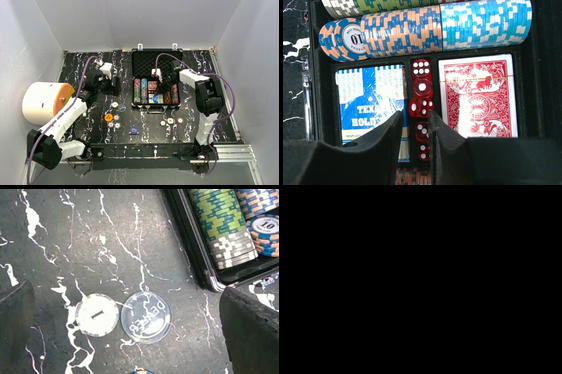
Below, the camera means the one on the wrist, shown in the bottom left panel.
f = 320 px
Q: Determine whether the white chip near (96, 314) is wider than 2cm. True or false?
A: True.
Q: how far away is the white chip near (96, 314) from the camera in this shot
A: 30.2cm.
